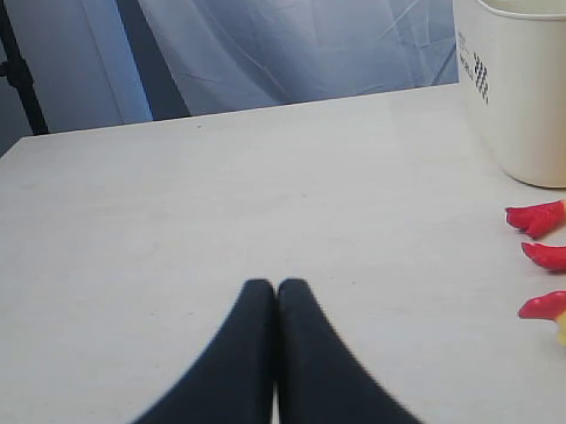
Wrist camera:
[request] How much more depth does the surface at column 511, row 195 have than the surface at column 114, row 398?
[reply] Approximately 10.6 cm.
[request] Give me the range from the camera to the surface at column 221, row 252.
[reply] Approximately 46.5 cm.
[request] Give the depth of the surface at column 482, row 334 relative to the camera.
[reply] Approximately 35.7 cm.
